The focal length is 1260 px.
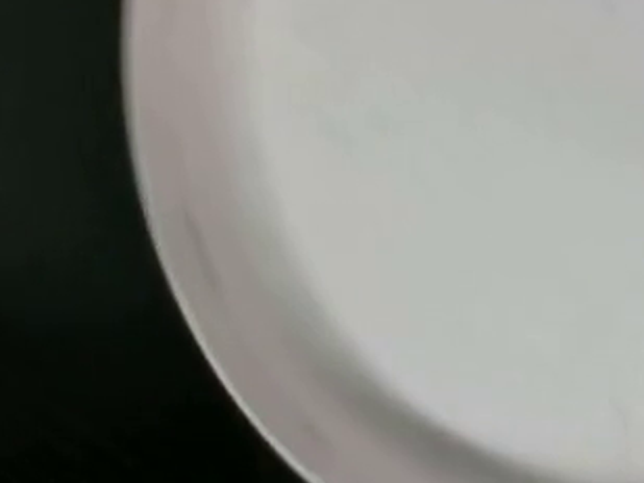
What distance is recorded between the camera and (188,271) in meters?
0.259

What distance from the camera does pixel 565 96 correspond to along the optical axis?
8.61 inches

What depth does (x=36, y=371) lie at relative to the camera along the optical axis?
289mm

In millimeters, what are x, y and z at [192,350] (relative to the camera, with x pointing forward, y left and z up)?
(263, 27, -23)

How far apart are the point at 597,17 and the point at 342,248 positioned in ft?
0.210

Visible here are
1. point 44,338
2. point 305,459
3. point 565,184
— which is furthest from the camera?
point 44,338

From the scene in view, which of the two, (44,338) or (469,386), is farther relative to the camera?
(44,338)

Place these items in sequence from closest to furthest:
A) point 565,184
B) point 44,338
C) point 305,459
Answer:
point 565,184, point 305,459, point 44,338

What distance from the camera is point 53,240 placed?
0.952 feet

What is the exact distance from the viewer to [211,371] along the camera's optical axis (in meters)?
0.260

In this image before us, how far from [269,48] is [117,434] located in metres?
0.089

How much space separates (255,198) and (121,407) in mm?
56

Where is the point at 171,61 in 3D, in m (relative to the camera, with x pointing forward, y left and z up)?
(0.261, 0.030, 0.036)

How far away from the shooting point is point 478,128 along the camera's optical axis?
0.748ft

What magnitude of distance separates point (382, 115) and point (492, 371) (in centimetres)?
5.4

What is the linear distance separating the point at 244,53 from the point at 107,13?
0.042 meters

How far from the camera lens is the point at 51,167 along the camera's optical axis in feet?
0.958

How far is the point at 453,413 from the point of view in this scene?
0.740ft

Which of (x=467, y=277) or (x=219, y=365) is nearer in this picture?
(x=467, y=277)

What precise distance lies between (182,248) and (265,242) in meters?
0.018

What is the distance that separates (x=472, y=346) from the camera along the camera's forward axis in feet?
0.737

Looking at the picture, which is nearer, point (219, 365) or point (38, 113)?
point (219, 365)

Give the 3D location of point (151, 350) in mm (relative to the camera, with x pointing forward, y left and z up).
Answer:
(270, 36, -23)
